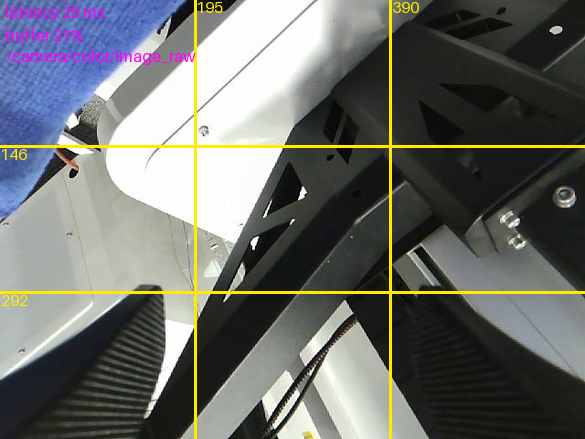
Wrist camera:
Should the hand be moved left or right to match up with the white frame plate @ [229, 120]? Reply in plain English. Left, I think.
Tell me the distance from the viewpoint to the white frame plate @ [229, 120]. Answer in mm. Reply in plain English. 399 millimetres or so.
